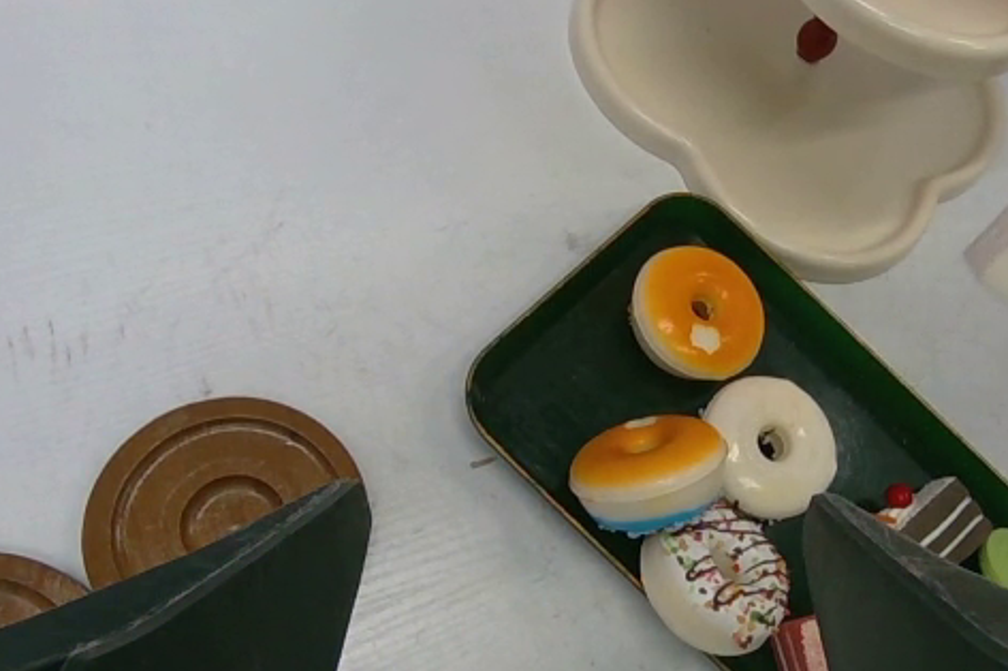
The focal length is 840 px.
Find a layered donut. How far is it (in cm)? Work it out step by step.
Location: (646, 475)
Opposite edges: (579, 498), (724, 449)
Size in the image = √((724 - 579)² + (498 - 449)²) = 153 px
Real size ≈ 6.4 cm
Depth = focal length × real size / size in the image = 840 × 6.4 / 153 = 35.1 cm
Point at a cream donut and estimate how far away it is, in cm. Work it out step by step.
Location: (716, 582)
Opposite edges: (688, 525), (752, 650)
Size in the image = √((752 - 688)² + (650 - 525)²) = 140 px
Real size ≈ 5.8 cm
Depth = focal length × real size / size in the image = 840 × 5.8 / 140 = 34.8 cm
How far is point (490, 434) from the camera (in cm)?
37.9
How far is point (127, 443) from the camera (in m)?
0.337
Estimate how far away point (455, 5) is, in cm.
46.2
